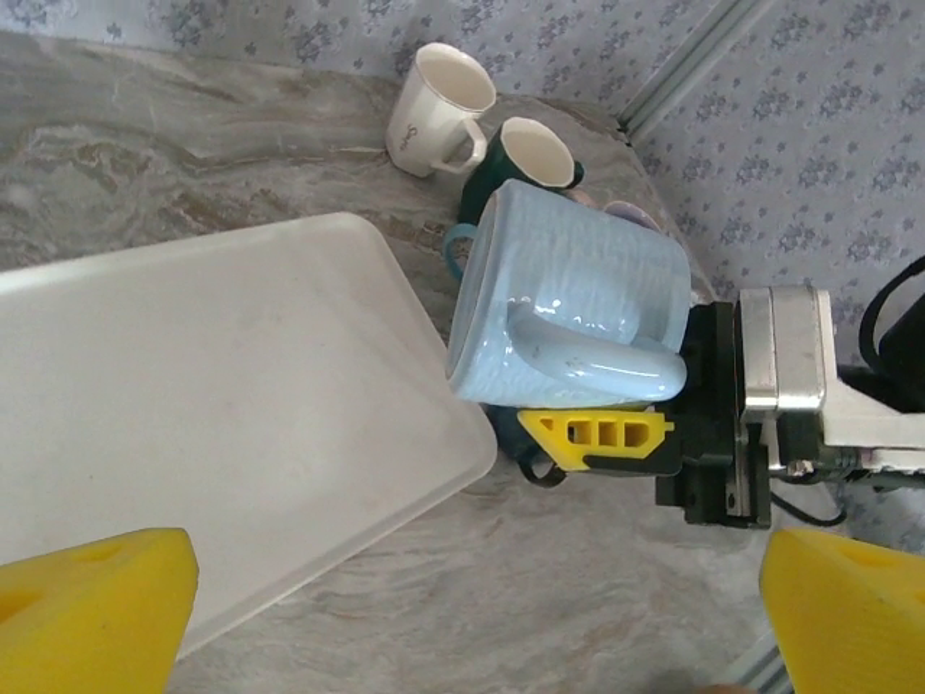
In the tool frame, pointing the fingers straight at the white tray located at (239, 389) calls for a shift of 17.4 cm to the left and 13.5 cm down.
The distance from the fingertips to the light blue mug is 14.1 cm.
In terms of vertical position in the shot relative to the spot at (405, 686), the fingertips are further up.
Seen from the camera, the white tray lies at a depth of 41.5 cm.
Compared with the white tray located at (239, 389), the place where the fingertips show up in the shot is lower.
